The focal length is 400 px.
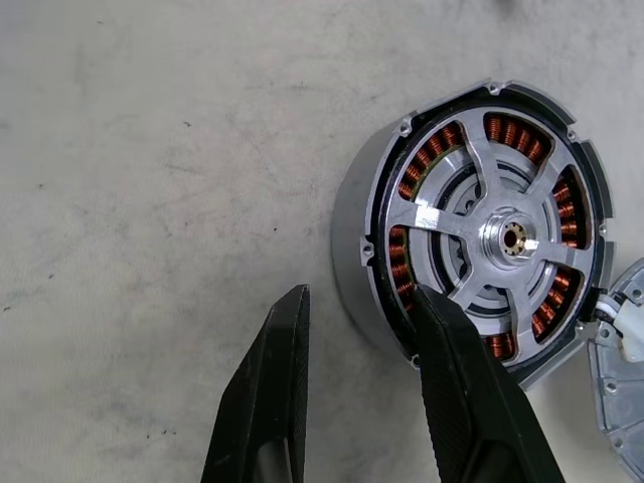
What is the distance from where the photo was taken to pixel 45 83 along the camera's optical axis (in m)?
0.100

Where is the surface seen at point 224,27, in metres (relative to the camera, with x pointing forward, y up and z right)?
(0.117, 0.063, -0.027)

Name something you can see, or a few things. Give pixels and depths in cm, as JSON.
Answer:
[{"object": "spoked rotor", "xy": [504, 235], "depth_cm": 11.7}]

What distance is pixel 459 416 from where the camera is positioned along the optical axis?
0.066 metres

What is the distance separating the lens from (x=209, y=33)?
11.5cm

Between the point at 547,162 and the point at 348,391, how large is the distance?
3.69 inches

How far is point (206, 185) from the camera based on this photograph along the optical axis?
0.113m

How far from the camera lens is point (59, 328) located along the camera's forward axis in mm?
99

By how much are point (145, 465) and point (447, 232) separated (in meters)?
0.102

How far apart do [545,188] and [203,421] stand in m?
0.122

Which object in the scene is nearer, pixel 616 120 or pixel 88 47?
pixel 88 47

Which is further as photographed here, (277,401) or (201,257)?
(201,257)

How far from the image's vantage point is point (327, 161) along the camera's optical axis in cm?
12.7

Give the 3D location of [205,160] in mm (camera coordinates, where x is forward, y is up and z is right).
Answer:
(113, 23, -31)

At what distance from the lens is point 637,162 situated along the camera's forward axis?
0.185 metres

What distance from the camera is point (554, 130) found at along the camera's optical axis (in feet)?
0.408

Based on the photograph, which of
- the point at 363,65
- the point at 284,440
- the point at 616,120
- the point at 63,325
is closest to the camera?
the point at 284,440

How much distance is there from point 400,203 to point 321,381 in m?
0.058
